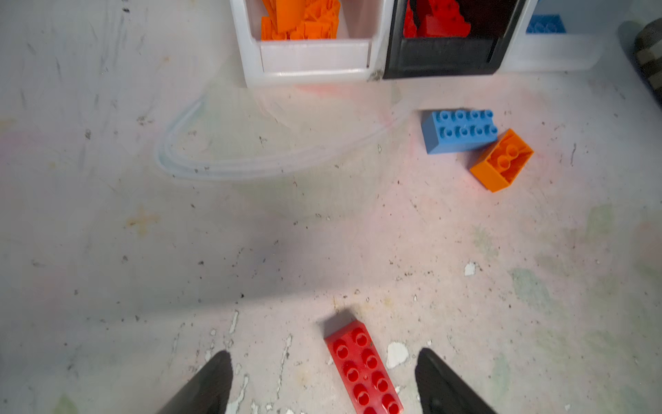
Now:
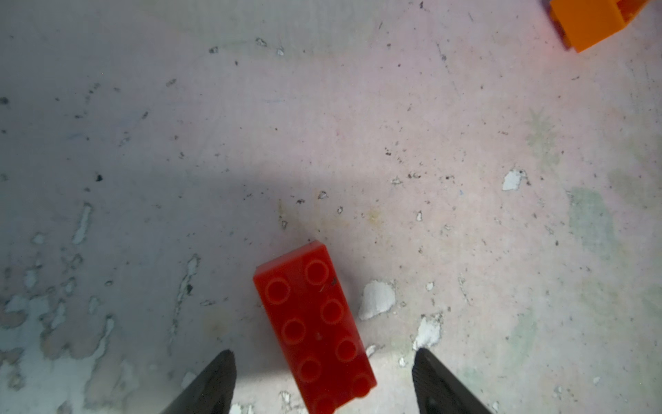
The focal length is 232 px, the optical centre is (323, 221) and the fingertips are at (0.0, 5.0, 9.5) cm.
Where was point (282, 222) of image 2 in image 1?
[336, 310]
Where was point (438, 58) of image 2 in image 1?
[411, 207]
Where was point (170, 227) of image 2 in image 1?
[277, 319]
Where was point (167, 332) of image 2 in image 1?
[276, 383]
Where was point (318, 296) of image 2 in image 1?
[363, 353]
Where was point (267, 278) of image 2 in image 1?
[334, 343]
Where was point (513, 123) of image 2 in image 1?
[463, 235]
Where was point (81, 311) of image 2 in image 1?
[232, 373]
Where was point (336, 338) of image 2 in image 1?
[376, 379]
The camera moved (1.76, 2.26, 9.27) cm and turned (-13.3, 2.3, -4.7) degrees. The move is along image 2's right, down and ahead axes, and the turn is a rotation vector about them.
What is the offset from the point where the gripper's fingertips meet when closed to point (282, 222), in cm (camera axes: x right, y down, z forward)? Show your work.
In image 1: (336, 310)
Lens distortion: small
Corrected for the turn = (336, 310) rotated by (13.3, -2.3, 4.7) degrees = (321, 253)
Parallax in x = 321 − 282 = 39 px
Pixels from centre = 321 − 323 = -2 px
Depth = (focal length × move right − pixels from centre × move ahead) / parallax = (232 × 1.76 − (-2) × 9.27) / 39 = (408.32 − (-18.54)) / 39 = 426.86 / 39 = 10.9 cm
Right of the camera = (x − centre x) × depth / focal length = (282 − 323) × 10.9 / 232 = -1.9 cm
Down from the camera = (y − centre y) × depth / focal length = (222 − 221) × 10.9 / 232 = 0.0 cm
Offset = (right, down, depth) − fingertips = (-1.9, 0.0, 10.9) − (0.0, 5.0, 9.5) = (-1.9, -5.0, 1.4) cm
Between the fingers? no
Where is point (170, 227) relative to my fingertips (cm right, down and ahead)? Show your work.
In image 1: (277, 319)
Lens distortion: small
Corrected for the turn = (277, 319) rotated by (13.3, -2.3, 4.7) degrees = (265, 257)
Parallax in x = 265 − 170 = 95 px
Pixels from centre = 265 − 323 = -58 px
Depth = (focal length × move right − pixels from centre × move ahead) / parallax = (232 × 1.76 − (-58) × 9.27) / 95 = (408.32 − (-537.66)) / 95 = 945.98 / 95 = 10.0 cm
Right of the camera = (x − centre x) × depth / focal length = (170 − 323) × 10.0 / 232 = -6.6 cm
Down from the camera = (y − centre y) × depth / focal length = (227 − 221) × 10.0 / 232 = 0.3 cm
Offset = (right, down, depth) − fingertips = (-6.6, 0.3, 10.0) − (0.0, 5.0, 9.5) = (-6.6, -4.7, 0.5) cm
Between the fingers? no
